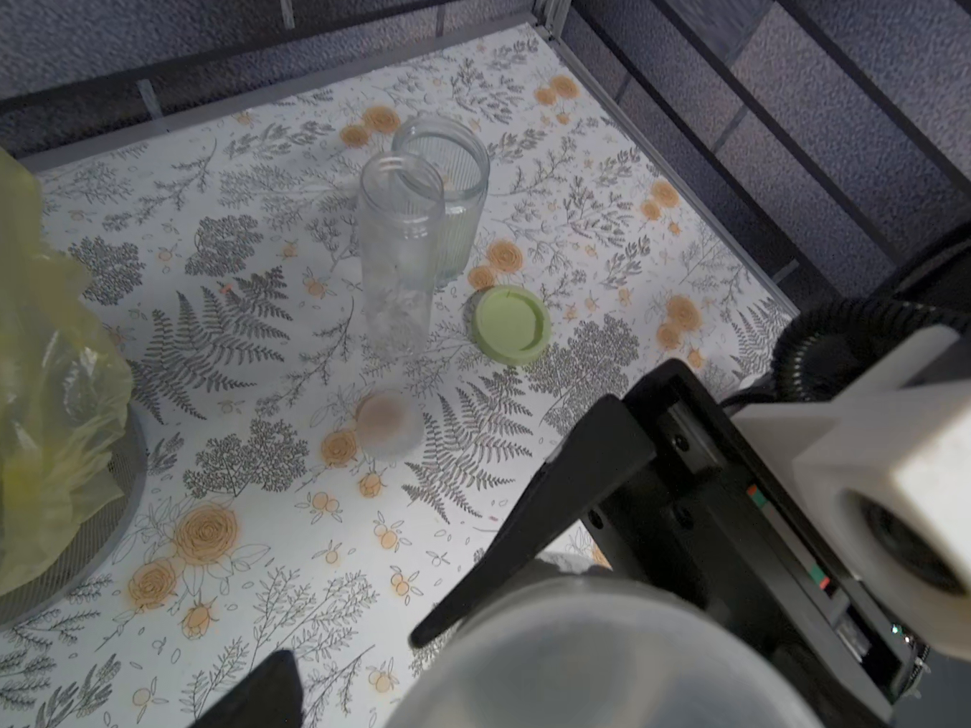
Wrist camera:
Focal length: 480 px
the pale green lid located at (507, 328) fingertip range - 16.1 in
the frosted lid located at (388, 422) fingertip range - 13.8 in
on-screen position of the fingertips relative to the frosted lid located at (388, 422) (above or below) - below
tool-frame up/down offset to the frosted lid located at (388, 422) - 4.8 in down
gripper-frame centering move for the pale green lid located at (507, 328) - 0.8 in to the left, 3.0 in down
